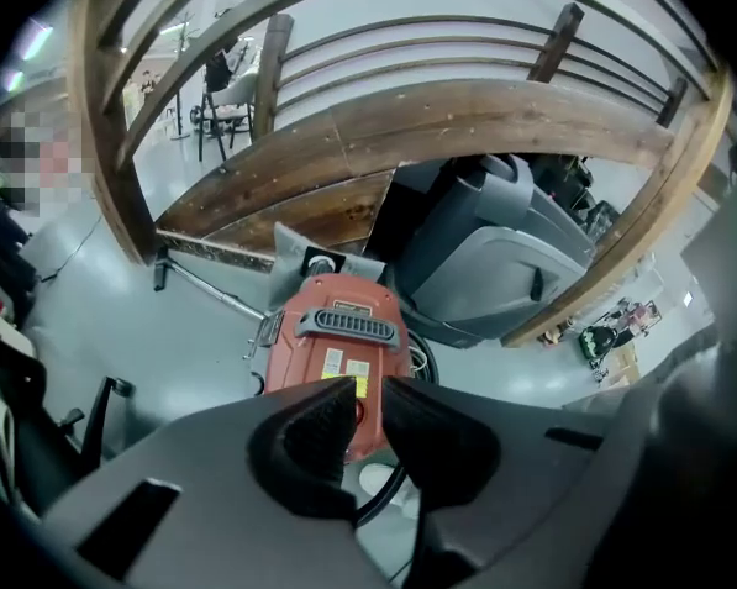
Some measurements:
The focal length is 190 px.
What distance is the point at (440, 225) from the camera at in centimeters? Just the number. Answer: 53.7
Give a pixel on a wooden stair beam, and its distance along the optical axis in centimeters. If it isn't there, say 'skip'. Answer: (410, 135), 36.4 cm
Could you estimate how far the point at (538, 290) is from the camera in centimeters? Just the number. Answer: 47.5
